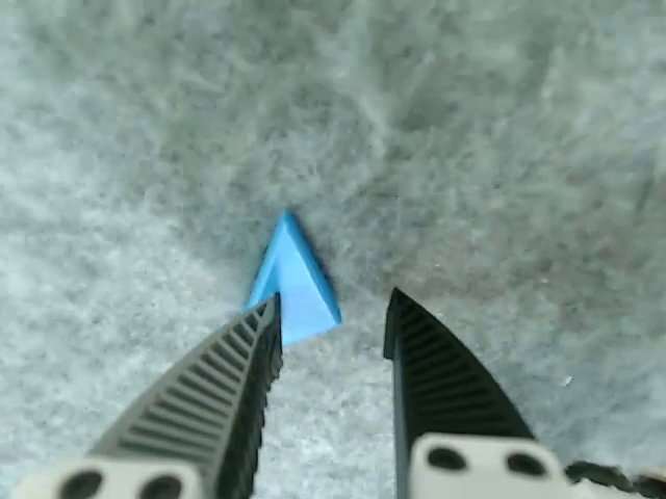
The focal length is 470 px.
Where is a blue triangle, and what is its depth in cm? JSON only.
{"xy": [293, 282], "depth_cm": 11.3}
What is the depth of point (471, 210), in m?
0.117
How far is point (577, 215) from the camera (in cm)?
12.3
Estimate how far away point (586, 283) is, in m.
0.136
